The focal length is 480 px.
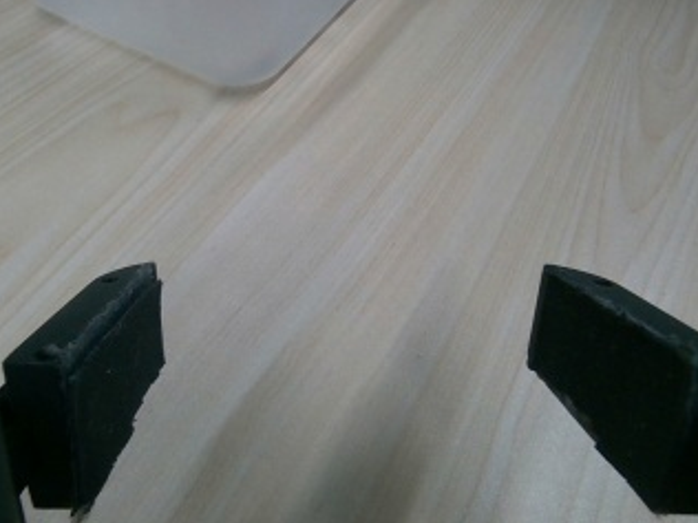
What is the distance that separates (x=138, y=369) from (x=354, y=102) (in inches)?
6.03

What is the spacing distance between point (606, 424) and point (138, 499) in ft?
0.345

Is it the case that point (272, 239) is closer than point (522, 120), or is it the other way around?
point (272, 239)

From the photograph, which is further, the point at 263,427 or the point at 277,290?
the point at 277,290

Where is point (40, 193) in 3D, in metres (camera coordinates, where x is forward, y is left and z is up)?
(0.158, 0.108, 0.024)

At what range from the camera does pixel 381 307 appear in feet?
0.497

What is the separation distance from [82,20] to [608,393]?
24.6cm

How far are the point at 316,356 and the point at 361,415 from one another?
0.021m

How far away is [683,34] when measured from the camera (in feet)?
0.828

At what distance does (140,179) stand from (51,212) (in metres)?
0.032

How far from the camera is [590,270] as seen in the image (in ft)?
0.551

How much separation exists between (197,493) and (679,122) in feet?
0.766

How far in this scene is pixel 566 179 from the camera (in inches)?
7.45

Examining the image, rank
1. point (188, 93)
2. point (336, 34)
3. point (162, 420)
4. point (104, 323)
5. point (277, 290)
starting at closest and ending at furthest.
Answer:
point (104, 323) → point (162, 420) → point (277, 290) → point (188, 93) → point (336, 34)

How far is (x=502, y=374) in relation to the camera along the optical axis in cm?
14.5

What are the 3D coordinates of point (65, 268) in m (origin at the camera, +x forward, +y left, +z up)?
(0.145, 0.091, -0.002)

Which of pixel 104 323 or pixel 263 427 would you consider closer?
pixel 104 323

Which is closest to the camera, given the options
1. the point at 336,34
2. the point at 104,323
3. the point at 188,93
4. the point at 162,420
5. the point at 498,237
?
the point at 104,323

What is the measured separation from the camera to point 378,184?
0.178 meters

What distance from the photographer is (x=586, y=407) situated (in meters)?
0.087

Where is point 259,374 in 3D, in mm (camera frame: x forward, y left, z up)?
(135, 26, -32)

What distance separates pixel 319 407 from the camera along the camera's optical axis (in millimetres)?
133

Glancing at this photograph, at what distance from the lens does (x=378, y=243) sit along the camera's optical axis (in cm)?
16.4
